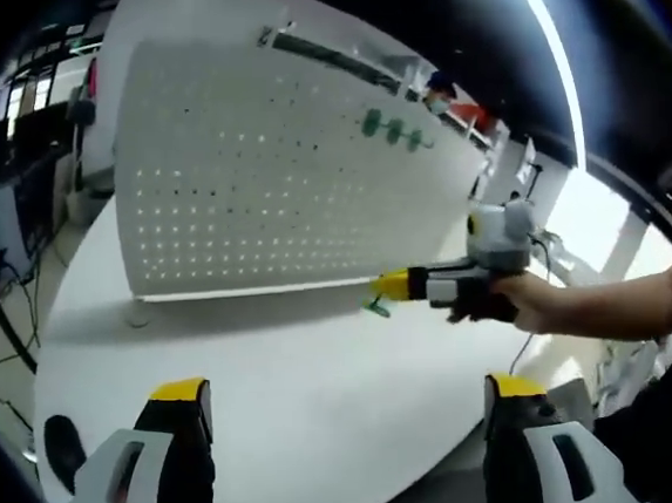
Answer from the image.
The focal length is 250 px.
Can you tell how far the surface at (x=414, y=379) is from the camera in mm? 345
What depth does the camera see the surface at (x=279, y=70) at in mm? 238
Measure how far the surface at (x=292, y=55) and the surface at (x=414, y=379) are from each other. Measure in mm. 490
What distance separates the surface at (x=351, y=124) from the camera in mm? 327
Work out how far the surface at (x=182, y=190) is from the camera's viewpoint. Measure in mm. 266
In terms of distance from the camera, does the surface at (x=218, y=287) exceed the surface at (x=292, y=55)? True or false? True
